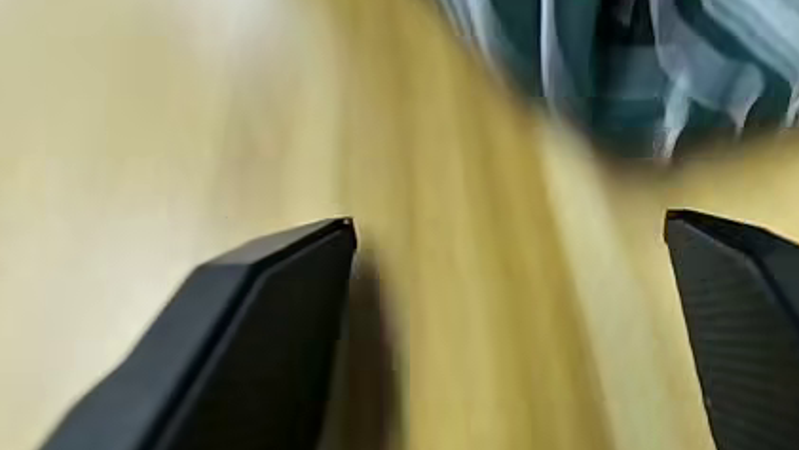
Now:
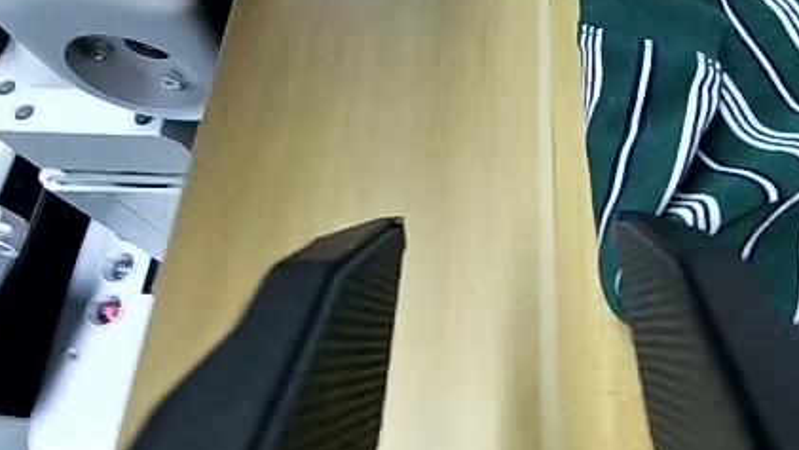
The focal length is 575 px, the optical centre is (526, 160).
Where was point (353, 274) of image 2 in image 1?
on the gripper
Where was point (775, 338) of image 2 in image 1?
on the gripper
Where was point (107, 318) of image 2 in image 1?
out of view
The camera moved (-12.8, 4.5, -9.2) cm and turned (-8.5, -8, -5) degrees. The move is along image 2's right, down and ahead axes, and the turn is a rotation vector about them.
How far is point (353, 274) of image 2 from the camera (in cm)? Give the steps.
Same point in image 1: it moves with the camera, so can't triangulate
Estimated depth ~ 7.5 cm
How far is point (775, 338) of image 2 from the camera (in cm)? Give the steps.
Same point in image 1: it moves with the camera, so can't triangulate
Estimated depth ~ 6.2 cm
